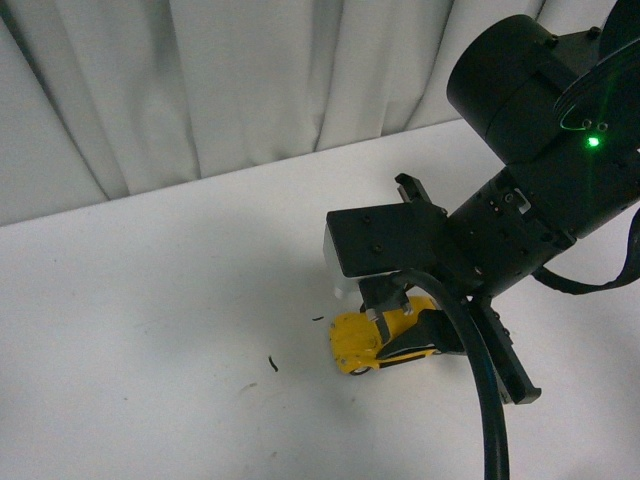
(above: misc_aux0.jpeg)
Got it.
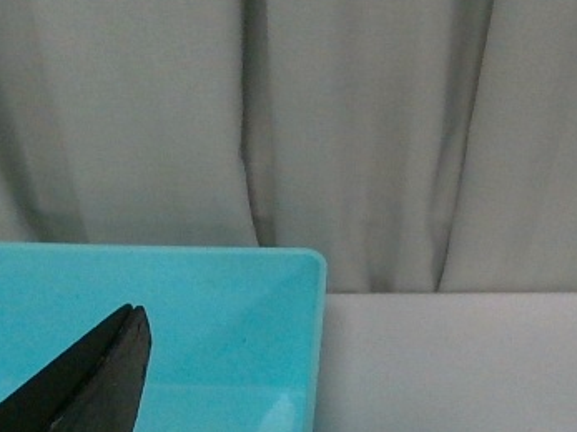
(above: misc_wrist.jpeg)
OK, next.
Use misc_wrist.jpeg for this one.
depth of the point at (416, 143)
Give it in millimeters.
398 millimetres

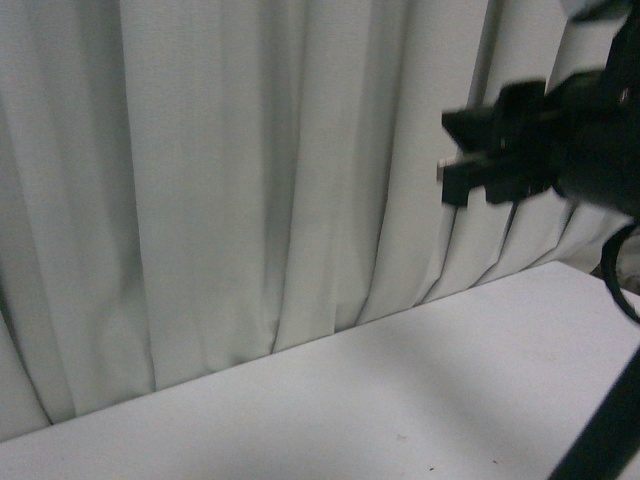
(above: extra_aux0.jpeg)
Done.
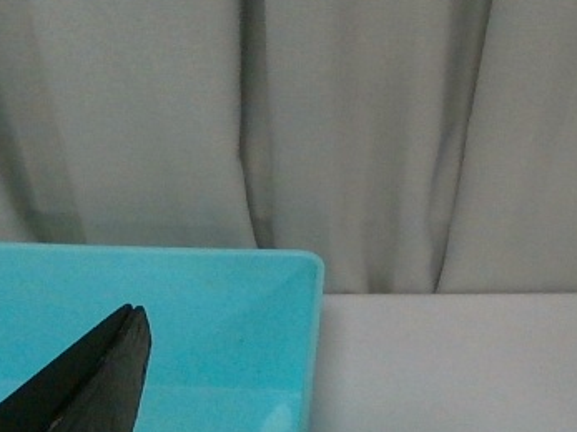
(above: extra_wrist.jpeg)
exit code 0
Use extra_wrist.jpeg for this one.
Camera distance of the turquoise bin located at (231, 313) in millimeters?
382 millimetres

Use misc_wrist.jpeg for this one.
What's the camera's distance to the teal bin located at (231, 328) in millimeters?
388 millimetres

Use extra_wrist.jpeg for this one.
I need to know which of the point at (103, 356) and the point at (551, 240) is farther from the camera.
The point at (551, 240)

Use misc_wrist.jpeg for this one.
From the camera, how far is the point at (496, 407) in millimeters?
400 millimetres

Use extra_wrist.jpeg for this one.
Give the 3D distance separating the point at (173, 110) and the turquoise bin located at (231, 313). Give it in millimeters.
120 millimetres

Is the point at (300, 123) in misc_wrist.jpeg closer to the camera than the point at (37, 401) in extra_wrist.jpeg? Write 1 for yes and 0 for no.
0

